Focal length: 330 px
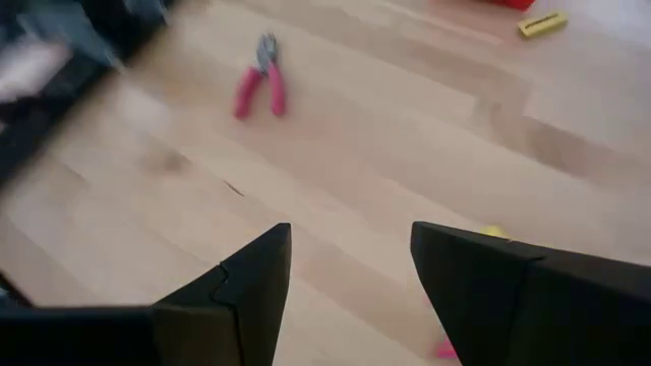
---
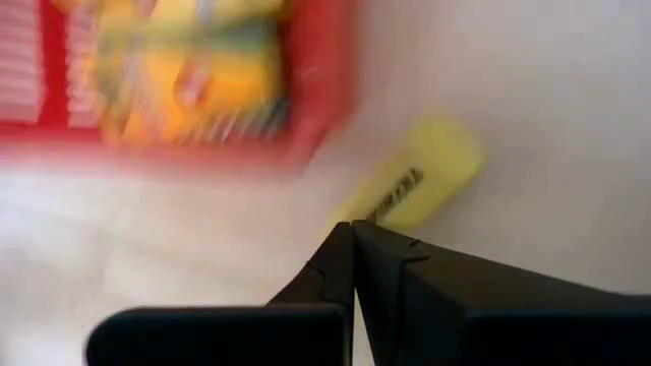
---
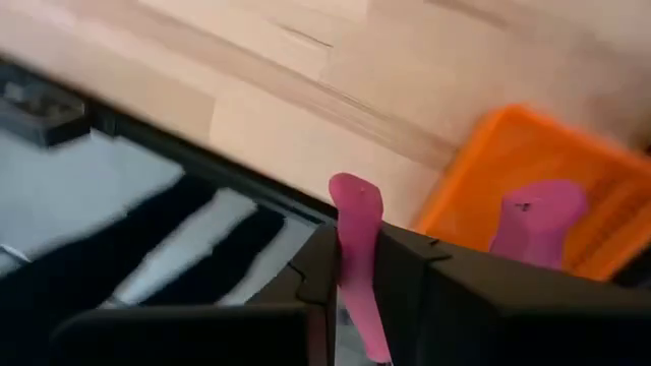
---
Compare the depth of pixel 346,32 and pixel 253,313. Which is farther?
pixel 346,32

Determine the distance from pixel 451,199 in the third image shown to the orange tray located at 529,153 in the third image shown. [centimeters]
6.2

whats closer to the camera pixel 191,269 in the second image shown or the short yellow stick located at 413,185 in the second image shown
short yellow stick located at 413,185 in the second image shown

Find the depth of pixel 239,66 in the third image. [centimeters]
25.7

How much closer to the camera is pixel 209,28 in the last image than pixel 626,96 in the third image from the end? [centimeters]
11.4

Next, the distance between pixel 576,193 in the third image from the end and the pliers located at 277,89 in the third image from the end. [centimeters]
35.1

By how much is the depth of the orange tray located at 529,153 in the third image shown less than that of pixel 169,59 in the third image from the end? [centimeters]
25.4

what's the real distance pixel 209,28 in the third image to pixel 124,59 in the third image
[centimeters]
8.5

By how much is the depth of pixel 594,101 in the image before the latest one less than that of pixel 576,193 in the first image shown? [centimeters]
25.3

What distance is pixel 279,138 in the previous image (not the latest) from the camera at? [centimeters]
11.4

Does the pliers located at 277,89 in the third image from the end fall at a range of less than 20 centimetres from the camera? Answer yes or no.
No.

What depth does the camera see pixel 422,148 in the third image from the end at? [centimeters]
37.6

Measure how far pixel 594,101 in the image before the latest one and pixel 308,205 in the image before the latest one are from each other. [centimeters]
8.4

